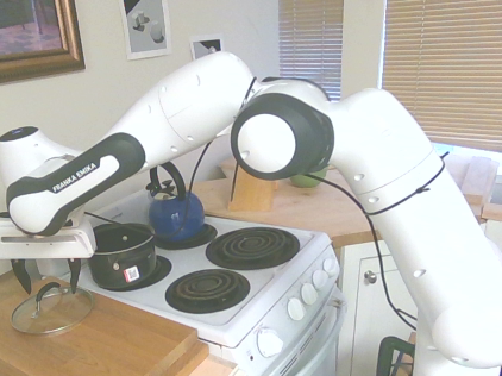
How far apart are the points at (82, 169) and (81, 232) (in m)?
0.236
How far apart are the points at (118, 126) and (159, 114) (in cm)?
6.3
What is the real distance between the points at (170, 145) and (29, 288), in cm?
49.2
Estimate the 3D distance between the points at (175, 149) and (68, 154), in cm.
22.1
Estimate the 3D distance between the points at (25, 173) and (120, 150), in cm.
23.5
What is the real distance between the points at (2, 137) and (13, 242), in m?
0.209
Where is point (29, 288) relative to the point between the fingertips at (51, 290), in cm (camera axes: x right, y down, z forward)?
-4.0, -0.7, -1.8
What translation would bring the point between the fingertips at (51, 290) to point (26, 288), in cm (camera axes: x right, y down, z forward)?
-4.5, -0.7, -1.8
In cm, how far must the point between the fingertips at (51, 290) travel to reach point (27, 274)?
6.0
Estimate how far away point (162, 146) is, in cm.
66.7
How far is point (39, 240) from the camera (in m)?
0.903
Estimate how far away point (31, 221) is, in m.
0.720
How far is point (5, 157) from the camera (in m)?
0.786
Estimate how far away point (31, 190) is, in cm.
70.4
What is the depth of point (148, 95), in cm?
66.4
